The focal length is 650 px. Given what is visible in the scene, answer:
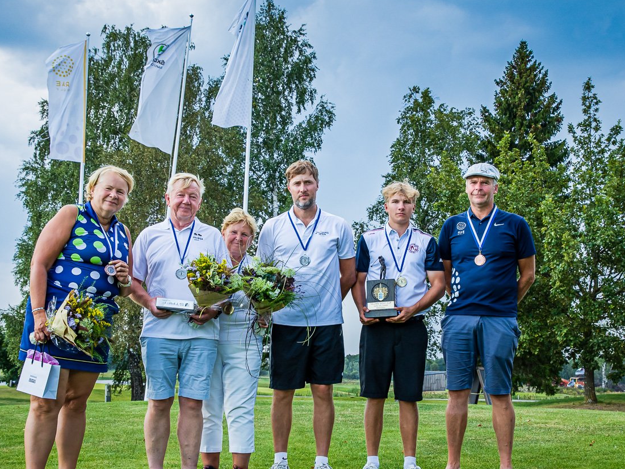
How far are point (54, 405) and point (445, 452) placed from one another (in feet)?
13.2

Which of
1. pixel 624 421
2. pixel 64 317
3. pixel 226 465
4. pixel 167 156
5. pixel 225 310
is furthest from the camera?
pixel 167 156

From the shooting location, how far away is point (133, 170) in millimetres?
20895

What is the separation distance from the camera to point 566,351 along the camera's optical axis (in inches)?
875

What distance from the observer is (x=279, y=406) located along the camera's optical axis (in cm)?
475

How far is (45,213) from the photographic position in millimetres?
24761

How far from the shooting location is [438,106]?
3141 cm

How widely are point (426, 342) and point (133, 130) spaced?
6459mm

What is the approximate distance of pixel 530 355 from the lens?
2412cm

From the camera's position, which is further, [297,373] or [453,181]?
[453,181]

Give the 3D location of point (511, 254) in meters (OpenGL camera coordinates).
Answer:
(1.51, -0.15, -4.95)

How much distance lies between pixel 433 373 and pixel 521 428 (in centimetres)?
2287

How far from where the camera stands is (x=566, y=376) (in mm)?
72173

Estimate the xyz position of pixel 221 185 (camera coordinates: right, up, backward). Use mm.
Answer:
(-3336, 1783, -23617)

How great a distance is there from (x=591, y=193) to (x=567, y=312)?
14.9ft

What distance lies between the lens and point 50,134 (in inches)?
321

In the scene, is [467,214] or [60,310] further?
[467,214]

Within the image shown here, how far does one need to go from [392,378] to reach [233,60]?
6521mm

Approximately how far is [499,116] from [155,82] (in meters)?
24.3

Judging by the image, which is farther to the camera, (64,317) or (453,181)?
(453,181)

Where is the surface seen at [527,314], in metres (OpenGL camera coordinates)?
(7.38, -2.75, -22.33)

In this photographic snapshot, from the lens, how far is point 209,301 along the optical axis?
4.29 meters

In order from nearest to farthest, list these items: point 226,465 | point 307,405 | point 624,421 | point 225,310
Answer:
point 225,310, point 226,465, point 624,421, point 307,405
